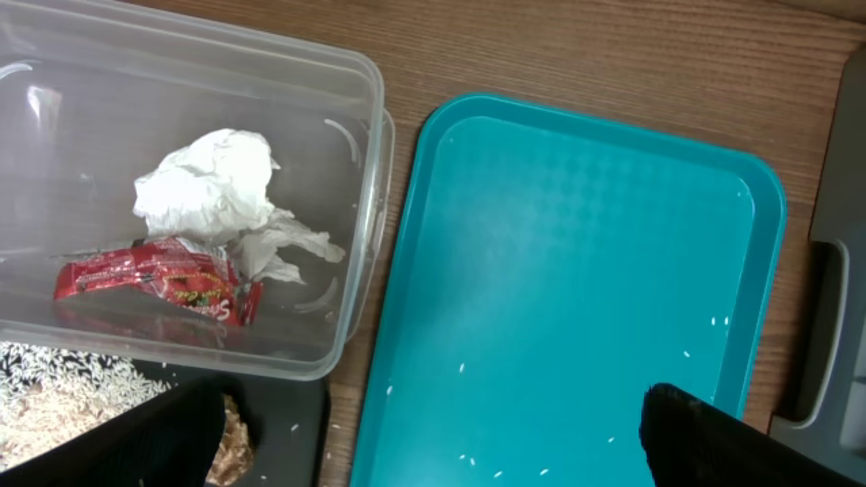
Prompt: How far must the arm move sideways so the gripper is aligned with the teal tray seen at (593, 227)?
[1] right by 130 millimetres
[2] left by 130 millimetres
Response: [1]

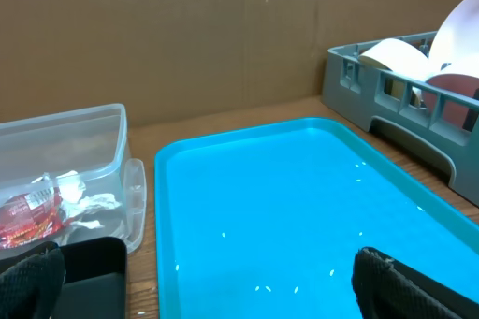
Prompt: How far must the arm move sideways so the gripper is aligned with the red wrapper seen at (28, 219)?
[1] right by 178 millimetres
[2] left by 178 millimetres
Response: [2]

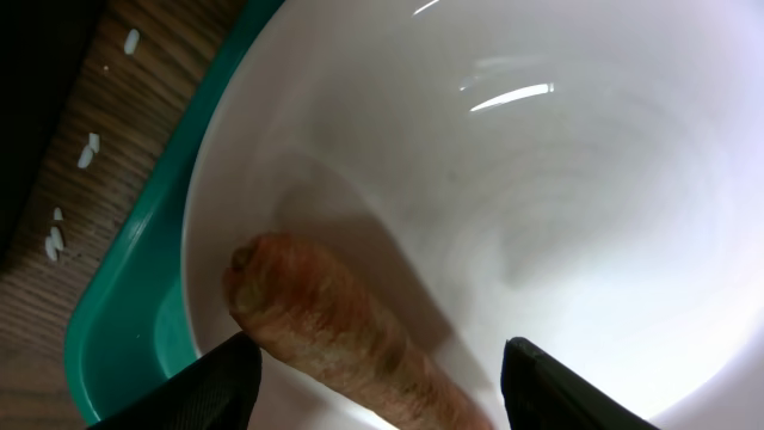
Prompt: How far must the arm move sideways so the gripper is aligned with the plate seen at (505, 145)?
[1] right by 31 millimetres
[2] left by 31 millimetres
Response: [1]

